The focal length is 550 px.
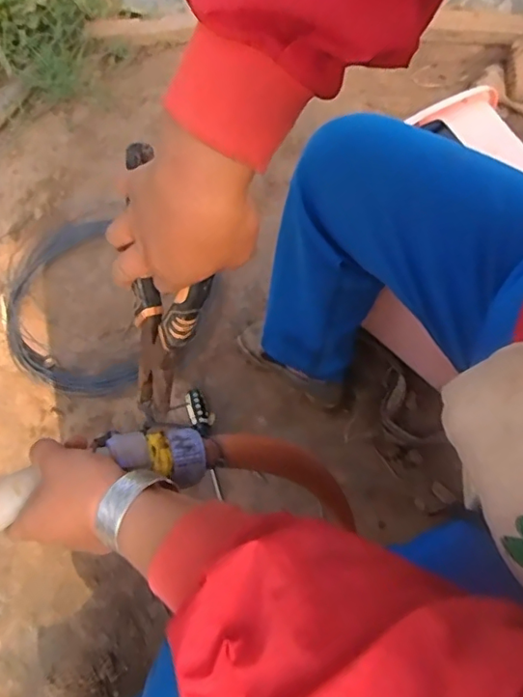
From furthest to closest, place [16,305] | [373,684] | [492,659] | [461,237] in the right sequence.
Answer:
[16,305] → [461,237] → [373,684] → [492,659]

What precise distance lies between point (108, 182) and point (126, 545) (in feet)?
3.814

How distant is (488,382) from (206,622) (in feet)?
0.568

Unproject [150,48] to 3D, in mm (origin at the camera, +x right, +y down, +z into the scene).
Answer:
(-348, -935, 1701)

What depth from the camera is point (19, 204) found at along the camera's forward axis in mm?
1299

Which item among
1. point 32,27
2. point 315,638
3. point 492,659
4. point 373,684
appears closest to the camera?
point 492,659

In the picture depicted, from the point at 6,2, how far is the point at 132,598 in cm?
161.3

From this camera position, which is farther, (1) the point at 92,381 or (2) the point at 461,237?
(1) the point at 92,381

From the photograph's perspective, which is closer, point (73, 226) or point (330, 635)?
point (330, 635)

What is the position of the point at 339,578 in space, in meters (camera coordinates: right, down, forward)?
(0.038, 0.113, 0.267)

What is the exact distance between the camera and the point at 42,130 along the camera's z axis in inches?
57.28

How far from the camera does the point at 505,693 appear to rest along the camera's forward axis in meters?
0.183

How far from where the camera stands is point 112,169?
1.361 metres

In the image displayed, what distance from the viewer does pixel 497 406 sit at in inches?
9.67

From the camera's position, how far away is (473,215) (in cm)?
51.1

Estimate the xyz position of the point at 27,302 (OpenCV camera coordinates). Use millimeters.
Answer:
(-493, -97, 1149)

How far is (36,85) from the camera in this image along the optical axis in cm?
149.3

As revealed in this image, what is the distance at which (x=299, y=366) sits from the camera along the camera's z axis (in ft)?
2.861

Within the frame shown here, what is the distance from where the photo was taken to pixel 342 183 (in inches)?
21.60

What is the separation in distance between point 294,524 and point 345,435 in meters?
0.595

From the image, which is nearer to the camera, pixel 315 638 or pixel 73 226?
pixel 315 638

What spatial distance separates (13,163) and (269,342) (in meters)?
0.928

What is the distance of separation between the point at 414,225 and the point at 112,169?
1.032 m
